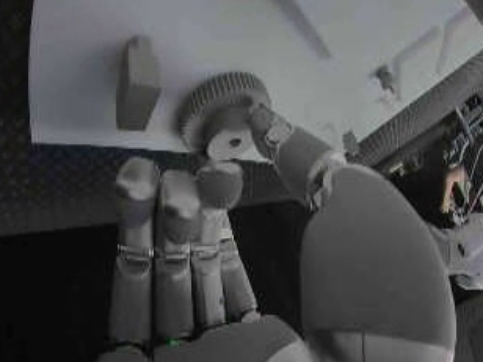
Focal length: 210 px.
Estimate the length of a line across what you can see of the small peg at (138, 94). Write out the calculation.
True size ~ 3.1 cm
Opposite edges: (138, 36), (138, 130)
Size in pixels = 130 - 36 = 94 px
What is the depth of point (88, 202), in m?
0.150
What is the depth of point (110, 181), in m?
0.144
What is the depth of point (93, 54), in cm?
6.4
